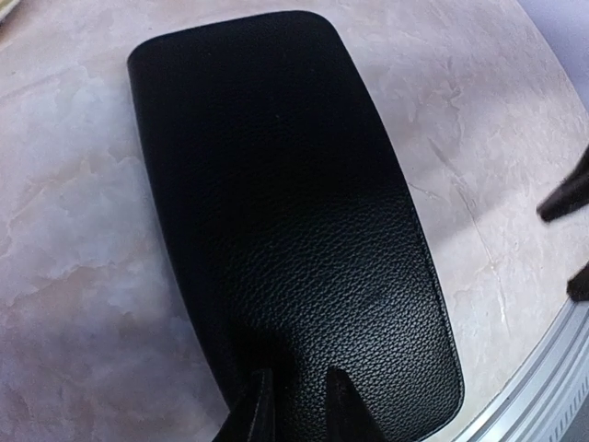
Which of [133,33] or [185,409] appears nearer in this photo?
[185,409]

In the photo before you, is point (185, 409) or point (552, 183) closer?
point (185, 409)

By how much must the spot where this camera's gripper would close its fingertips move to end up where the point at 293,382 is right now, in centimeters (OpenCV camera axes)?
(-0.2, 1.1, 2.0)

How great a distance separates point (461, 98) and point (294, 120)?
172 mm

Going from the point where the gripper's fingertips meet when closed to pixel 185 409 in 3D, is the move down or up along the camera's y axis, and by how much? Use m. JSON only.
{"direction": "down", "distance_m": 0.034}

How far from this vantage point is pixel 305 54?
0.147 metres

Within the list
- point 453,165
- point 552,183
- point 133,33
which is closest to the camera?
point 133,33

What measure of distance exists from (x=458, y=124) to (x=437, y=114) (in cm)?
2.2

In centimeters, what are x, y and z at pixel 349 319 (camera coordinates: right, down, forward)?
(2.2, 3.9, 12.5)

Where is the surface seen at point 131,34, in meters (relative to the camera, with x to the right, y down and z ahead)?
(-0.098, -0.111, 0.155)

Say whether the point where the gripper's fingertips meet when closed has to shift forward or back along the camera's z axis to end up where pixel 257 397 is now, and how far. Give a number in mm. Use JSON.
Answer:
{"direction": "back", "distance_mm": 19}

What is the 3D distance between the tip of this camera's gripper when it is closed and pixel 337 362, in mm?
30

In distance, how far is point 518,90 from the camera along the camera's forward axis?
271mm

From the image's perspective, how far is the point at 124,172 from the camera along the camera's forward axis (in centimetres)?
13.9

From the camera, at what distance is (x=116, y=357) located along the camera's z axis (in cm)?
12.0

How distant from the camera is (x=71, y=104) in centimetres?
13.6

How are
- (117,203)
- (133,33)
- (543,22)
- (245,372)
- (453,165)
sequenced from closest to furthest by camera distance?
(245,372) → (117,203) → (133,33) → (453,165) → (543,22)

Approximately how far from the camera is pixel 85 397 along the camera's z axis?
11.0 centimetres

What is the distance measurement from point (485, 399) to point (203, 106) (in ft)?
0.806

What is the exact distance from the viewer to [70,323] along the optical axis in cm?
11.6

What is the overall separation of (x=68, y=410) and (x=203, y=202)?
0.117 m

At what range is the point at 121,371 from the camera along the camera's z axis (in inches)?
4.69

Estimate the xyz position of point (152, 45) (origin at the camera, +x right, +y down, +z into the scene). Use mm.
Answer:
(-70, -87, 134)

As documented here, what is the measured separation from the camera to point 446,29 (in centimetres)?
25.1

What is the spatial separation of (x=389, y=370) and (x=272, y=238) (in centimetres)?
7.5

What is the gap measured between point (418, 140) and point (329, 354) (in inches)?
5.84

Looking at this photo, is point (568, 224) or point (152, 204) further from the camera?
point (568, 224)
